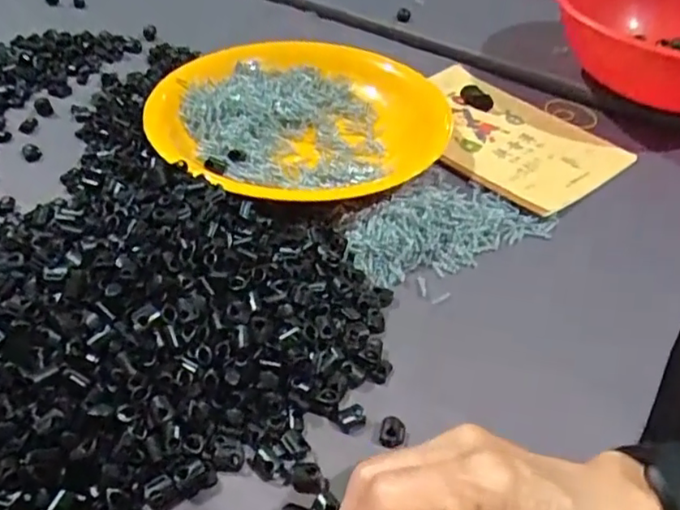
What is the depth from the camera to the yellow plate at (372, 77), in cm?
50.6
